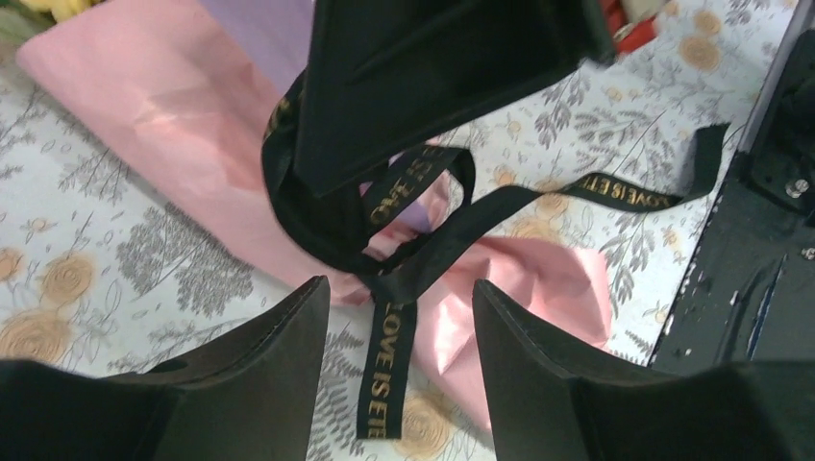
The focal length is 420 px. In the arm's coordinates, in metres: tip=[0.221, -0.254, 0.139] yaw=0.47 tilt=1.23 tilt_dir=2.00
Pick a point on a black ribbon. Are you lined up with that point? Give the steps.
Black ribbon: pixel (349, 216)
Spot straight below the gripper: (388, 320)
Error right in the picture ≈ -0.022 m
Error up in the picture ≈ 0.040 m
Picture right, in the arm's axes = (cos(yaw), sin(yaw)) = (cos(0.47), sin(0.47)) = (0.892, 0.453)
Picture up, in the arm's axes = (-sin(yaw), cos(yaw)) = (-0.453, 0.892)
Move = error right · picture right + error up · picture up = -0.022 · (0.892, 0.453) + 0.040 · (-0.453, 0.892) = (-0.038, 0.026) m
New position = tip + move = (0.221, -0.254) + (-0.038, 0.026) = (0.183, -0.228) m
Distance to move = √((-0.038)² + 0.026²) = 0.046 m
Lined up (within 0.02 m)? 0.046 ≥ 0.02, so no
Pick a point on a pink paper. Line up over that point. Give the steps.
Pink paper: pixel (157, 81)
Spot straight below the gripper: (388, 320)
Error right in the picture ≈ -0.133 m
Error up in the picture ≈ 0.122 m
Picture right, in the arm's axes = (cos(yaw), sin(yaw)) = (cos(0.47), sin(0.47)) = (0.892, 0.453)
Picture up, in the arm's axes = (-sin(yaw), cos(yaw)) = (-0.453, 0.892)
Move = error right · picture right + error up · picture up = -0.133 · (0.892, 0.453) + 0.122 · (-0.453, 0.892) = (-0.174, 0.049) m
New position = tip + move = (0.221, -0.254) + (-0.174, 0.049) = (0.047, -0.205) m
Distance to move = √((-0.174)² + 0.049²) = 0.181 m
Already lined up (within 0.02 m)? 0.181 ≥ 0.02, so no
